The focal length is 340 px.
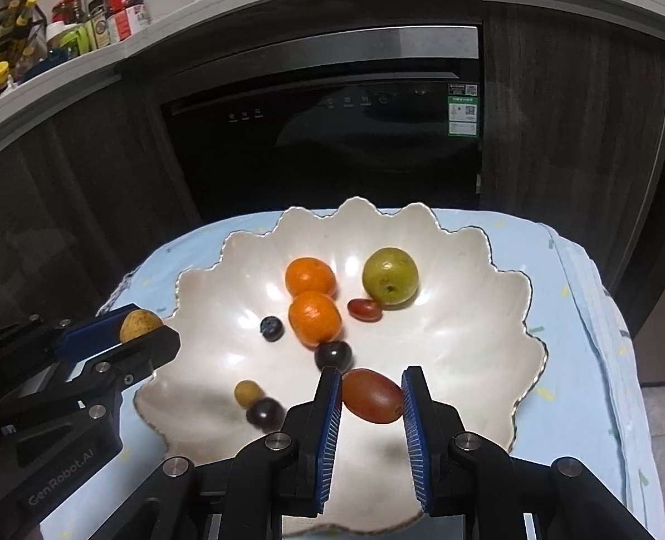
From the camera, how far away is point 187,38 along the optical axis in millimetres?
463

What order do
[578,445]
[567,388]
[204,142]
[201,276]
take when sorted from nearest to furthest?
[578,445] → [567,388] → [201,276] → [204,142]

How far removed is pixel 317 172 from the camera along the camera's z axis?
595mm

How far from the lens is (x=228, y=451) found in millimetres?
209

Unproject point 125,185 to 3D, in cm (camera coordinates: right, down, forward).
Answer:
(-41.5, -16.9, 57.9)

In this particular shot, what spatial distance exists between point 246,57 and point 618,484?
0.681 meters

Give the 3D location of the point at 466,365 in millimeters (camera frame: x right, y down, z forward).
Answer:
(96, 69, 228)

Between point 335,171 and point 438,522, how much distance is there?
21.12 inches

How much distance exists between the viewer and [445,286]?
0.275 m

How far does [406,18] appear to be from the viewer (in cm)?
37.3

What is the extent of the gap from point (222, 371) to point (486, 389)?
0.680 ft

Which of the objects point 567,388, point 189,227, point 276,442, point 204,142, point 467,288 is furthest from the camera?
point 189,227

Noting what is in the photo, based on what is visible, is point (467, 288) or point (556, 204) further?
point (556, 204)

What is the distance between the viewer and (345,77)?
463 millimetres

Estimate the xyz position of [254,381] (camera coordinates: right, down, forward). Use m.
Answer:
(-0.065, 0.090, 0.266)

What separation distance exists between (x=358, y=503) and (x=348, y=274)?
20.9 cm

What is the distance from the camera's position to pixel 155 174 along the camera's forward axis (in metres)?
0.651

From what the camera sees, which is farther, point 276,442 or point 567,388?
point 567,388

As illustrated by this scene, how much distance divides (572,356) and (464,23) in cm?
43.0

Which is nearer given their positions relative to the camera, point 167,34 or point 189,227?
point 167,34

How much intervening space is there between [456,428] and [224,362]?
238 millimetres

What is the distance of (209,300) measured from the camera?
0.968 ft

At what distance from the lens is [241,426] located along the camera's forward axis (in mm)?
233
